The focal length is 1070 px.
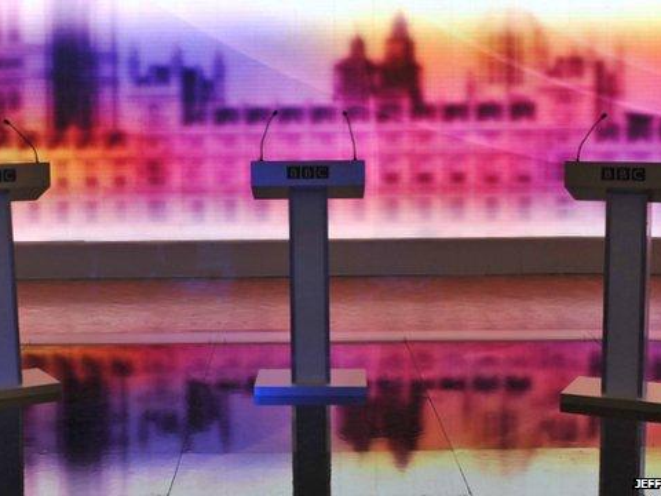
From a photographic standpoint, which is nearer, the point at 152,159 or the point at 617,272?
the point at 617,272

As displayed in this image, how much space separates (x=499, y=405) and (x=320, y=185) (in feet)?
4.06

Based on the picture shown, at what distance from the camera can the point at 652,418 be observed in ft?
14.2

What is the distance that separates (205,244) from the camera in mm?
8665

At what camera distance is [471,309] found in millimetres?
7248

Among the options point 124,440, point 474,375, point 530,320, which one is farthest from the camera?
point 530,320

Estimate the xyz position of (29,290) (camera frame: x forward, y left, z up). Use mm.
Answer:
(8188, 2325, -325)

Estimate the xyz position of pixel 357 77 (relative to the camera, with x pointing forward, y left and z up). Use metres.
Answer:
(8.68, -0.22, 1.38)

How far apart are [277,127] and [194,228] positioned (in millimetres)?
1068

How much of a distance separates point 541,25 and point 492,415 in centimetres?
497

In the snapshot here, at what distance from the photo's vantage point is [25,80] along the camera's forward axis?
860cm

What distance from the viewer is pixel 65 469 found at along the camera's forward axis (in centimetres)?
378

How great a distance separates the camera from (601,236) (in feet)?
28.7

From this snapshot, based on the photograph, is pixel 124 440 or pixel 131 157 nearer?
pixel 124 440

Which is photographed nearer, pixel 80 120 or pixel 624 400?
pixel 624 400

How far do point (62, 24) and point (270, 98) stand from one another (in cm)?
178

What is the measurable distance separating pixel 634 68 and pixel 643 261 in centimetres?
475

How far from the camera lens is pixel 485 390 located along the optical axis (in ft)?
16.2

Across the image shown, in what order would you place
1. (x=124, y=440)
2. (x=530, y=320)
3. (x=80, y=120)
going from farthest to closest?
(x=80, y=120) > (x=530, y=320) > (x=124, y=440)

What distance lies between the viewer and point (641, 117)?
873cm

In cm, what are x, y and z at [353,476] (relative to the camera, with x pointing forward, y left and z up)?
(369, -8, -79)

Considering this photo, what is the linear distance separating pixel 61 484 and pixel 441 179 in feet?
18.5

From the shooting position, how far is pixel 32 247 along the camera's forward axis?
8607 mm
